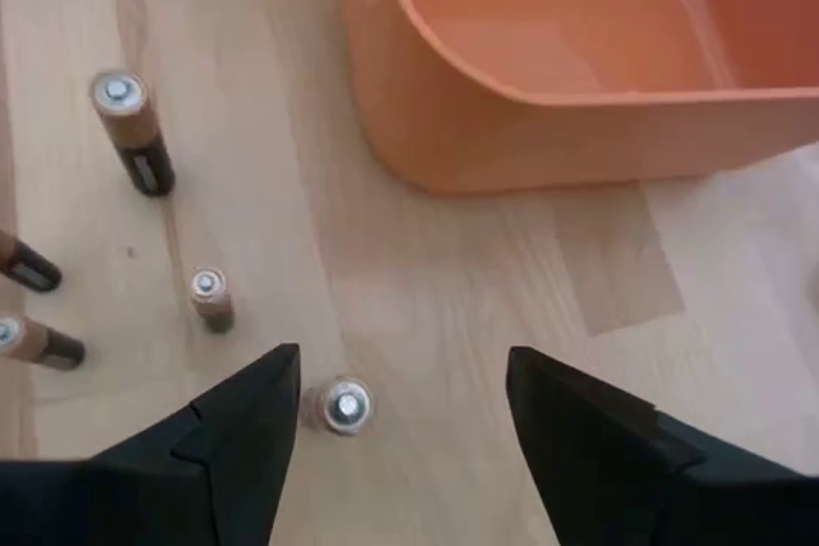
<question>Which way should the gripper move sideways to bump into the copper-topped dark cylindrical battery at (18, 338), left or right, from the camera's view?
A) left
B) right</question>
<answer>A</answer>
<question>With the gripper at the image centre, which of its sides is less likely to bump the copper-topped dark cylindrical battery at (18, 338), right or left?
A) left
B) right</question>
<answer>B</answer>
